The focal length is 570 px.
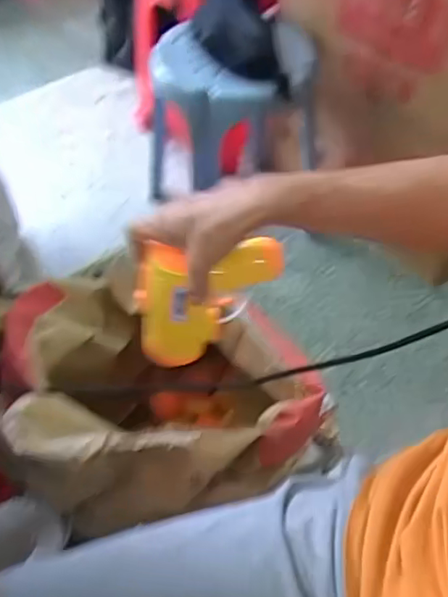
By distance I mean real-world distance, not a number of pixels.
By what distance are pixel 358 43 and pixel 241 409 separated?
770 mm

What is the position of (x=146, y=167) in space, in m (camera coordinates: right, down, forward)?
(-0.262, -0.444, 1.974)

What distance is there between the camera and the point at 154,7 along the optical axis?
1449 millimetres

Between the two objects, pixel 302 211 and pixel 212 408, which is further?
pixel 212 408

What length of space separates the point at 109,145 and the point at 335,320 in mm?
1071

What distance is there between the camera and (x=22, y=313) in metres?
0.756

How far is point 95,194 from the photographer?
6.596ft

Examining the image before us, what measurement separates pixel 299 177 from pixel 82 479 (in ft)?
1.182

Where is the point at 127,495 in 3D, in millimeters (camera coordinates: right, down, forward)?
(-99, 203, 570)

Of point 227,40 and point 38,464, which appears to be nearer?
point 38,464

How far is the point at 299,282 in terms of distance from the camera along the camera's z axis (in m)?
1.308

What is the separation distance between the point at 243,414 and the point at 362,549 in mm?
659

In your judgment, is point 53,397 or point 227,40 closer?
point 53,397

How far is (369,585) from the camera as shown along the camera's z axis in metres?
0.334

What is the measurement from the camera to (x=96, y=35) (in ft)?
7.104

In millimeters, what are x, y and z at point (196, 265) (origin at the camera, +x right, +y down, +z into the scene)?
(-21, -25, 447)

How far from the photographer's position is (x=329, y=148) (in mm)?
1381

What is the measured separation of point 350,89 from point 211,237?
0.963 m

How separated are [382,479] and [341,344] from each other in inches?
35.96

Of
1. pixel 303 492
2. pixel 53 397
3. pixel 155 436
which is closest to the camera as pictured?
pixel 303 492

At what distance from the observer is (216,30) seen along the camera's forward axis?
120.6cm

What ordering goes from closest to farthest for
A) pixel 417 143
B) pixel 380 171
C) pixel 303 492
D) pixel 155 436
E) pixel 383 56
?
pixel 380 171 → pixel 303 492 → pixel 155 436 → pixel 383 56 → pixel 417 143

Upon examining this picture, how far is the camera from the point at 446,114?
1.298 m
